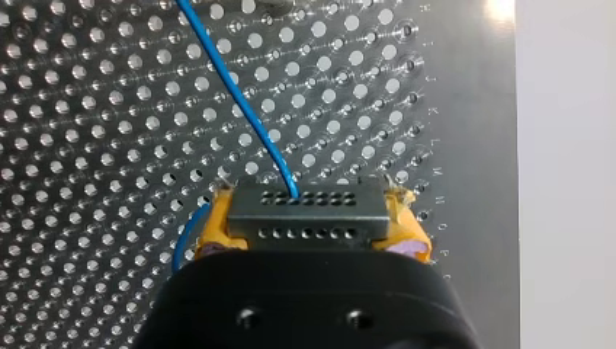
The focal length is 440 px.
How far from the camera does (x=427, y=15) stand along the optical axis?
0.283 metres

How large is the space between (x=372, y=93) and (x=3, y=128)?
28.2cm

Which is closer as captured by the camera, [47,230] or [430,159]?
[430,159]

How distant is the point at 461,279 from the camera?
1.120 feet

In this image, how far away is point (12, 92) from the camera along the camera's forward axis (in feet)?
1.075

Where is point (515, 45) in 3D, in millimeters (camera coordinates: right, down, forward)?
(133, -91, 284)

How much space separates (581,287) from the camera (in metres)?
0.354

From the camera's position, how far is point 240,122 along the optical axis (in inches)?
12.54

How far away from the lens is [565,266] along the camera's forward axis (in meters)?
0.350

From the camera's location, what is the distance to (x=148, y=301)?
37.6 centimetres

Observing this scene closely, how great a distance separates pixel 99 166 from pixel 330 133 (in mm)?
181

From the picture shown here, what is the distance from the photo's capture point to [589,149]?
0.319 m

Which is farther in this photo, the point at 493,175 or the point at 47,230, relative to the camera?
the point at 47,230

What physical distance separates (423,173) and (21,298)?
1.193ft

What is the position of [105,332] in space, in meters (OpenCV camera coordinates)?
(-0.182, 0.129, 0.391)

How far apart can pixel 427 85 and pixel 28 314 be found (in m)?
0.393

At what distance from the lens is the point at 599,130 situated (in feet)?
1.031

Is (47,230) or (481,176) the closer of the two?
(481,176)

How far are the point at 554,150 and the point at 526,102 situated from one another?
0.141 feet

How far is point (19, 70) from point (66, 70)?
1.46 inches

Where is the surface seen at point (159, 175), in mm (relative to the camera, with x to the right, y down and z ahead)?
(-116, -9, 339)
